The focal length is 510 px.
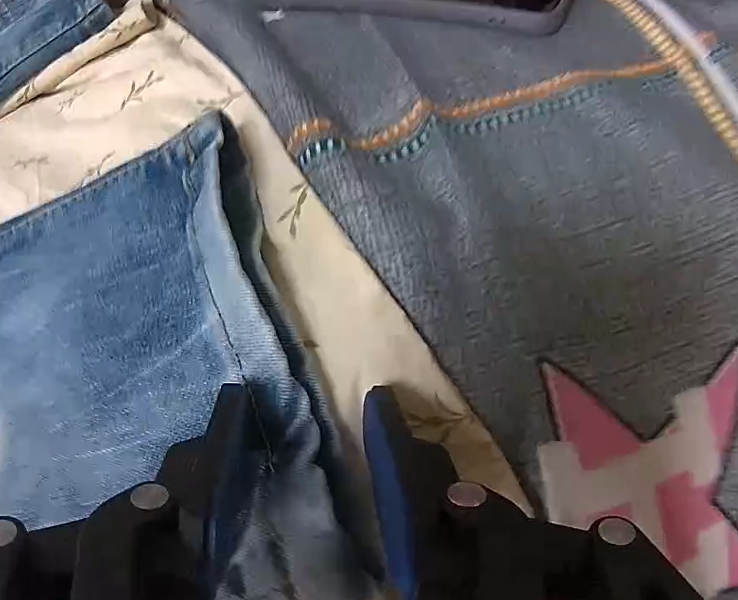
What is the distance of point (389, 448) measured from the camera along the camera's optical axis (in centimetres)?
9.2

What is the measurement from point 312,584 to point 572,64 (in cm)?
17.0

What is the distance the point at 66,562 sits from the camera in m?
0.062

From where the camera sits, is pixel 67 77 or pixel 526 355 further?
pixel 67 77

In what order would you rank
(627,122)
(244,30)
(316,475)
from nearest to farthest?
(316,475), (627,122), (244,30)

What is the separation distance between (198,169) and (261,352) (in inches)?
2.52

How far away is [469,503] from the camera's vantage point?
0.078 m

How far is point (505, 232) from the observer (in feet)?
0.418

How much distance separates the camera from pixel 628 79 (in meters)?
0.144

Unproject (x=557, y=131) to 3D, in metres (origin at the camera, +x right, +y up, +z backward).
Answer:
(0.057, 0.049, -0.139)

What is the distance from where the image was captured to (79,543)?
0.196 ft

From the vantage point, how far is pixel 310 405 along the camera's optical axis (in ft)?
0.373

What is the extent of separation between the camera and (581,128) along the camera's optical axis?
139 mm

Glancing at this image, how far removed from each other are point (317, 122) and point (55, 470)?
0.128 metres

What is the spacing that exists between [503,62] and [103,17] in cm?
23.4

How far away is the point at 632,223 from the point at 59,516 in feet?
0.564

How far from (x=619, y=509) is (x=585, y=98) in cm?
11.9

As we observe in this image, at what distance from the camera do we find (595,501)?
98 mm

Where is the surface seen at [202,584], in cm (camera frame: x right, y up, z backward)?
(-2.3, -4.3, -6.4)

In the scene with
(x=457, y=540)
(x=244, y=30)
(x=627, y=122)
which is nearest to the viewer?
(x=457, y=540)

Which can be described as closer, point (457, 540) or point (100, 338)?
point (457, 540)

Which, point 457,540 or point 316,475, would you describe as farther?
point 316,475

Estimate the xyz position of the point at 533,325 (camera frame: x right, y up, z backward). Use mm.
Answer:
(39, -6, -117)
